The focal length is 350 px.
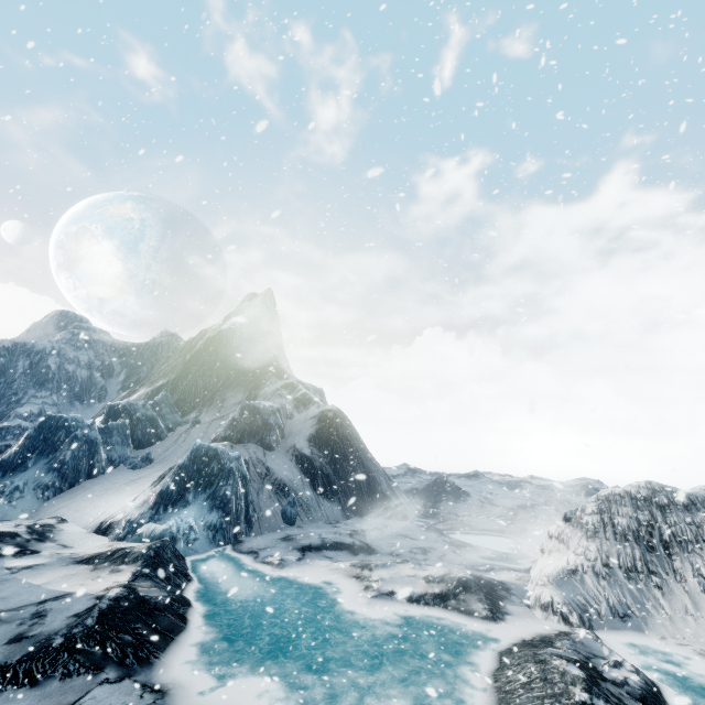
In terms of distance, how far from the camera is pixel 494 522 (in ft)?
108

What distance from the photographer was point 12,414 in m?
52.7

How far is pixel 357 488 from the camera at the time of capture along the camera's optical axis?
3331 cm

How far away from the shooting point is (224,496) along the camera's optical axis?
78.3 ft

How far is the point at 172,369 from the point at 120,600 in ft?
134

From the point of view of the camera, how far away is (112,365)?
256 ft

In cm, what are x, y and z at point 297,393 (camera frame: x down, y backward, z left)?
(519, -4428, 685)

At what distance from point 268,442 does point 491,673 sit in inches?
1036

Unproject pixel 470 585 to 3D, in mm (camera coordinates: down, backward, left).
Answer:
(10069, -15234, -5118)

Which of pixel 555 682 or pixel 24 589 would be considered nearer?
pixel 555 682

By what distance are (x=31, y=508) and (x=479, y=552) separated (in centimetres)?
3038

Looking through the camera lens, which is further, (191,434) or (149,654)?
(191,434)

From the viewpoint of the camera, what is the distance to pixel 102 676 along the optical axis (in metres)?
8.55

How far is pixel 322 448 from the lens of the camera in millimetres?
35031

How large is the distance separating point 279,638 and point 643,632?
13142 mm

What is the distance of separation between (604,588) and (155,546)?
19628 millimetres

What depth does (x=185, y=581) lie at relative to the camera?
1523 centimetres

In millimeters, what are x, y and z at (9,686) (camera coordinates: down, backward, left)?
(7654, -8070, 7856)

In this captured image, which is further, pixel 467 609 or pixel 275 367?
pixel 275 367

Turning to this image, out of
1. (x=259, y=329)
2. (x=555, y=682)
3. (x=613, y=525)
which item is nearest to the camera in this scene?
(x=555, y=682)

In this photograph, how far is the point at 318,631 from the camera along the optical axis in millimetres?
12359

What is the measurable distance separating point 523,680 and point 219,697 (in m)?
7.61

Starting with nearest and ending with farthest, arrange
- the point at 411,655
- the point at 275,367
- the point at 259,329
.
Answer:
the point at 411,655 < the point at 275,367 < the point at 259,329
